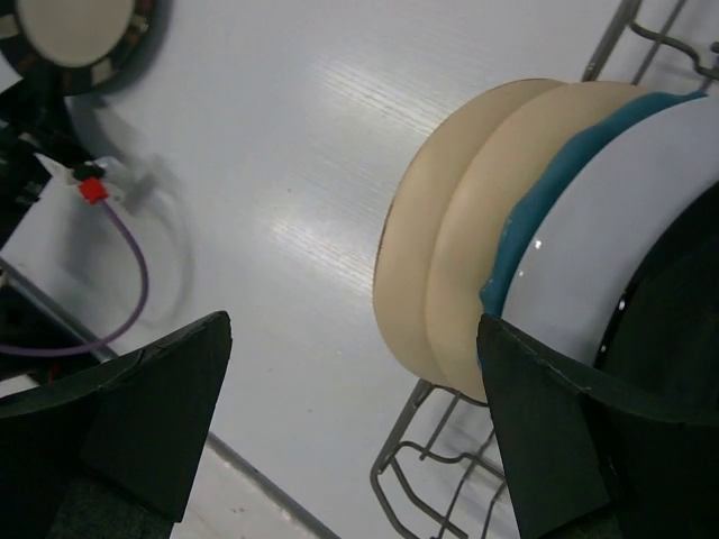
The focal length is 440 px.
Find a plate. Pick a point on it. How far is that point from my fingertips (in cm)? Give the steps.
Where the fingertips would meet: at (352, 322), depth ~ 14.9 cm
Plate: at (580, 261), depth ~ 18.9 cm
Forward = object depth - fingertip depth = 18.9 - 14.9 = 4.0 cm
Right of the fingertips ~ 9.6 cm
Down from the fingertips ~ -2.1 cm
Distance = sqrt(forward**2 + right**2 + down**2) = sqrt(4.0**2 + 9.6**2 + (-2.1)**2) = 10.6 cm
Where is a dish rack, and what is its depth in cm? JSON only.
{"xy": [425, 454], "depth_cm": 34.9}
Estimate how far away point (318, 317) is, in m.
0.415
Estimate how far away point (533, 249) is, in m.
0.193
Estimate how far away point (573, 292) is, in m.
0.192
